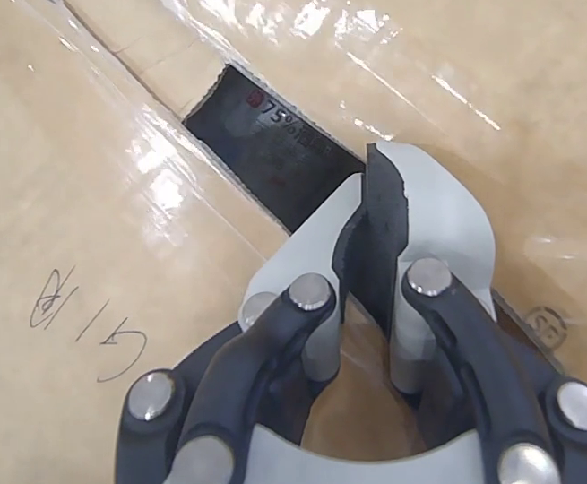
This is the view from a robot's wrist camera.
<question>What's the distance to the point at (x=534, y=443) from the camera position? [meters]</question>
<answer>about 0.061 m</answer>
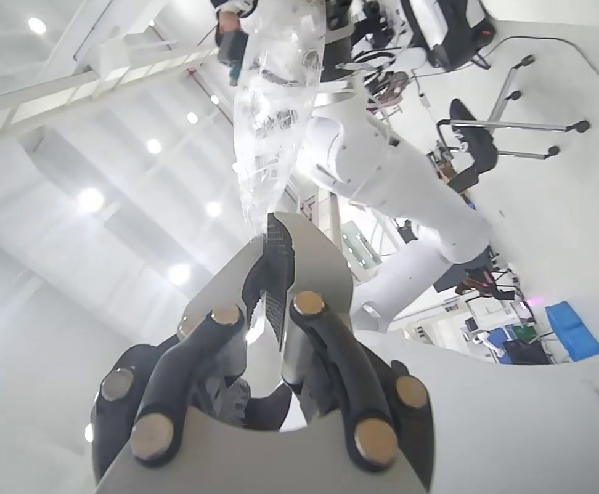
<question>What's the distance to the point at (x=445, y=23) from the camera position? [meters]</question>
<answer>about 1.692 m</answer>
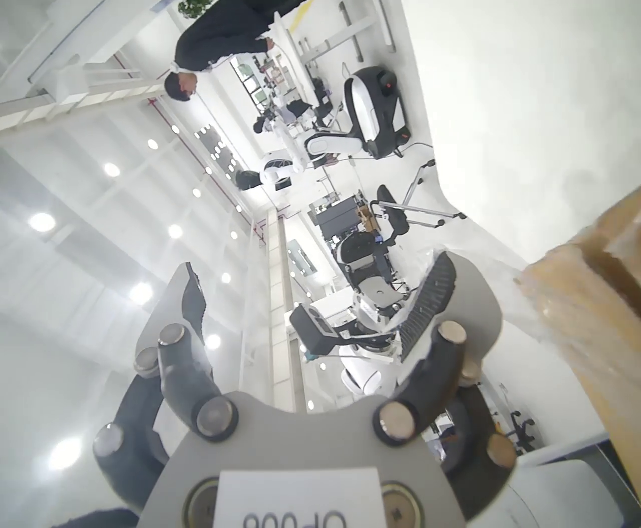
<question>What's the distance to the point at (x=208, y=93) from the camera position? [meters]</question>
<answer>about 5.910 m</answer>
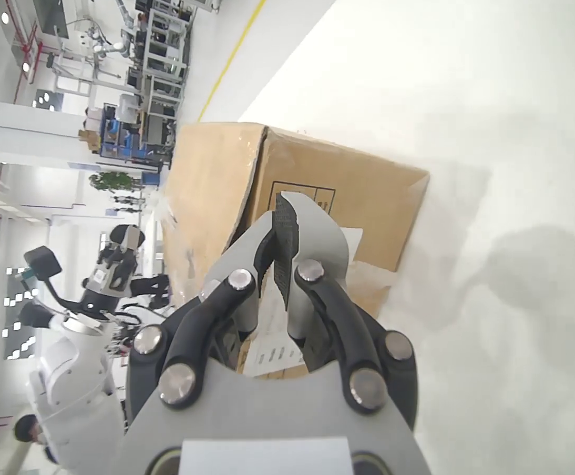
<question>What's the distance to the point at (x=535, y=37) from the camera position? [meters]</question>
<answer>about 0.141 m</answer>
